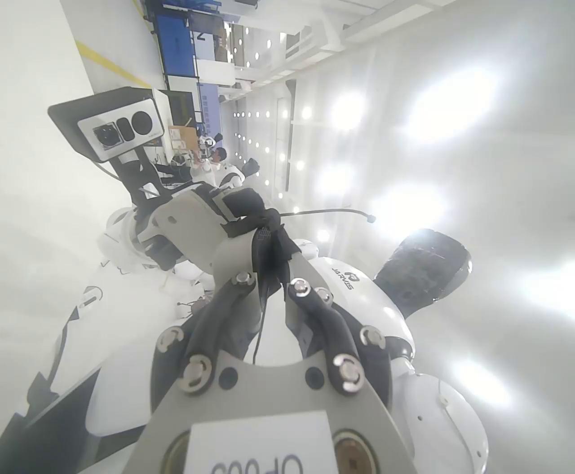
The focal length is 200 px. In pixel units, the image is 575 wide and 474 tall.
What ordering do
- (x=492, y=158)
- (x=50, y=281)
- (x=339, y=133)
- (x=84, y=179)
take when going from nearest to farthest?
1. (x=50, y=281)
2. (x=84, y=179)
3. (x=492, y=158)
4. (x=339, y=133)

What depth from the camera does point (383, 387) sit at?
6.4cm

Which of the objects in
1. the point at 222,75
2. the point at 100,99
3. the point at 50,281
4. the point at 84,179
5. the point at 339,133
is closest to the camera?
the point at 100,99

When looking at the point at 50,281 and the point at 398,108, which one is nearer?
the point at 50,281

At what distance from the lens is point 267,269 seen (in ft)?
0.40

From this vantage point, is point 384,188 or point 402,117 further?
point 384,188

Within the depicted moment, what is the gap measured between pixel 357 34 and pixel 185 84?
150.59 inches

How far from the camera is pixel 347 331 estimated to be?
72 mm

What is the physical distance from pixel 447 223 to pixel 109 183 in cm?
263.3

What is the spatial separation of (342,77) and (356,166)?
143.1 cm

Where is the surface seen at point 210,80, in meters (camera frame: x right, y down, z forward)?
(-1.693, -3.932, 5.087)

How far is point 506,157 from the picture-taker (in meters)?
1.61

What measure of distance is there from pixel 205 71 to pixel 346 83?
3792 millimetres

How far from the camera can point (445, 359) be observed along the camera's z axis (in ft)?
7.51

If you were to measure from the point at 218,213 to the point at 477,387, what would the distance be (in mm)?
3036

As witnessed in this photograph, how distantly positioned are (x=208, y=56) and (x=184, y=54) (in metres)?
1.02

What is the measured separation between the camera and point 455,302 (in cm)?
219.9

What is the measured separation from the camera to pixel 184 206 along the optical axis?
0.15 m

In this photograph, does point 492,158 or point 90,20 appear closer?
point 492,158

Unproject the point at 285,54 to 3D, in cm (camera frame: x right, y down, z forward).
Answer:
(17.4, -360.0, 398.7)

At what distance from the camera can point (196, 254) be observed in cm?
16.0

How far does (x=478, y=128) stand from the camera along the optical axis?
1.69 metres

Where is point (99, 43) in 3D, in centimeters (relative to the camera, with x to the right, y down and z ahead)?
(-175.5, -189.9, 197.8)
